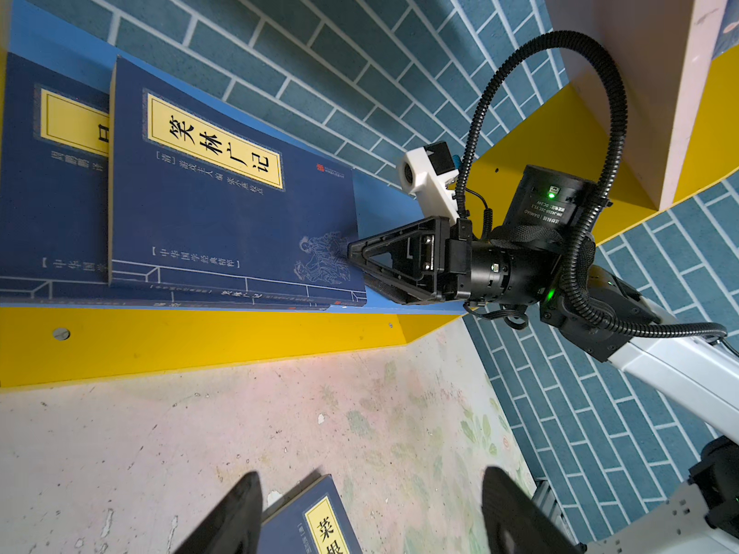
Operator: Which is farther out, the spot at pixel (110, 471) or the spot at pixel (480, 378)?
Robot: the spot at pixel (480, 378)
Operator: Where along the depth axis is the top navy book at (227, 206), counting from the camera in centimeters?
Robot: 22.6 cm
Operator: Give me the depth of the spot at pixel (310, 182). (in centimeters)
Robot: 29.7 cm
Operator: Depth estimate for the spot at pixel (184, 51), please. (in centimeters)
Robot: 39.6 cm
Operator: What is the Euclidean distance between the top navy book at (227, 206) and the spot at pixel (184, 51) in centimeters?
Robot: 29.3 cm
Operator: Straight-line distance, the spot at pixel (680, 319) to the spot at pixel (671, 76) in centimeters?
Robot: 64.6 cm
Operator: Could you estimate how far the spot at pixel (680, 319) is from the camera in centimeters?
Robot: 60.4 cm
